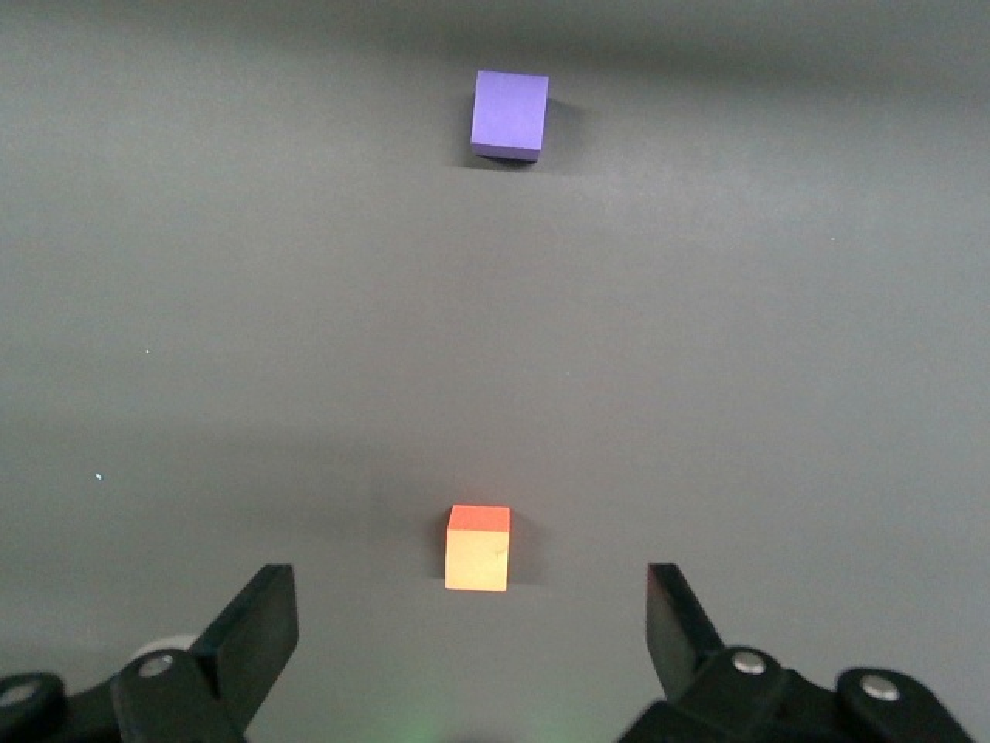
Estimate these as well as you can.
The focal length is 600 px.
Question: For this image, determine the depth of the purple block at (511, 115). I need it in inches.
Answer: 20.3 in from the camera.

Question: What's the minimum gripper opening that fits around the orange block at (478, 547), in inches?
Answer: It measures about 2.4 in.

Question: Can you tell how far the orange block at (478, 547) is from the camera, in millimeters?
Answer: Estimated at 579 mm.

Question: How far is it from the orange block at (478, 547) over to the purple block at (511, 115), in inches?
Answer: About 15.6 in.

